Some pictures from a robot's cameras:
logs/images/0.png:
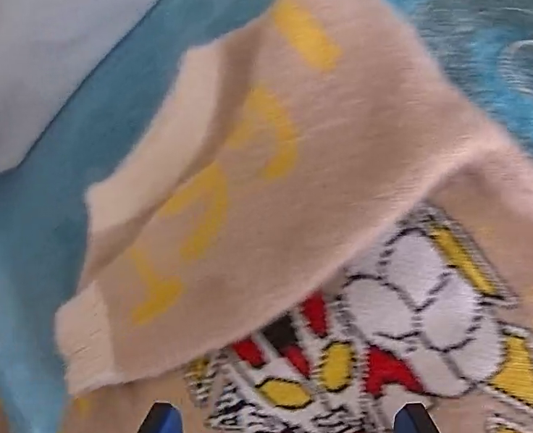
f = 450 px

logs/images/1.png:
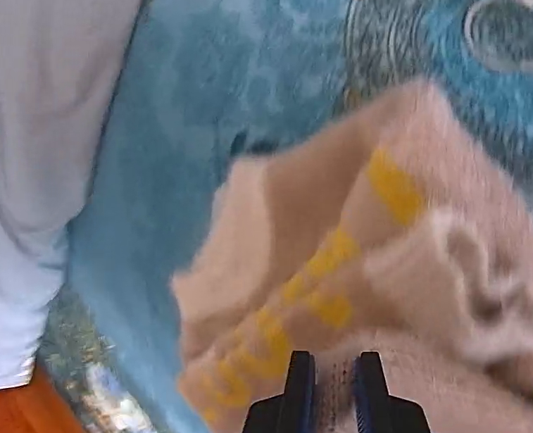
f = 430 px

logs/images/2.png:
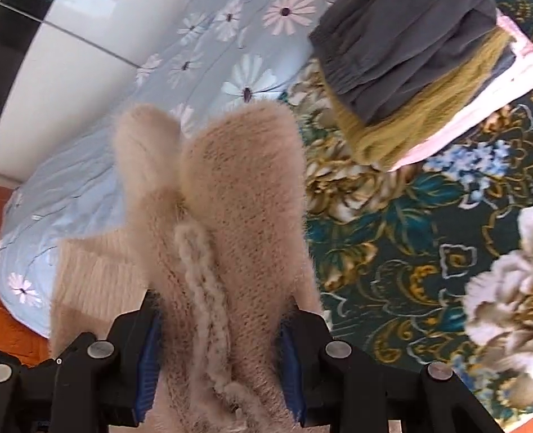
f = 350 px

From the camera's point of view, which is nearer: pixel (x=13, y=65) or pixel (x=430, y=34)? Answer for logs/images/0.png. pixel (x=430, y=34)
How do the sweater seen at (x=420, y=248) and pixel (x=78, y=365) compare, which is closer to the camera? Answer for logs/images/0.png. the sweater seen at (x=420, y=248)
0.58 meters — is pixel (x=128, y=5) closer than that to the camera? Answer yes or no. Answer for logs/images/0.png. yes
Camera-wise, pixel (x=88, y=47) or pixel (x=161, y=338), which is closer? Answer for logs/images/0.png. pixel (x=161, y=338)
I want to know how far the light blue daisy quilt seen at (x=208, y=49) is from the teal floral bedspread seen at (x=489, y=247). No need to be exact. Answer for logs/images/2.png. 0.94 meters
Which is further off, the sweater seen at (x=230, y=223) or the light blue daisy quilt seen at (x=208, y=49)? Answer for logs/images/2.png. the light blue daisy quilt
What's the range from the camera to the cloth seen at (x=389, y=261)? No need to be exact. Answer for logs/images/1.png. 0.17 meters
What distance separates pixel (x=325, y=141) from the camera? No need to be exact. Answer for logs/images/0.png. 0.23 meters
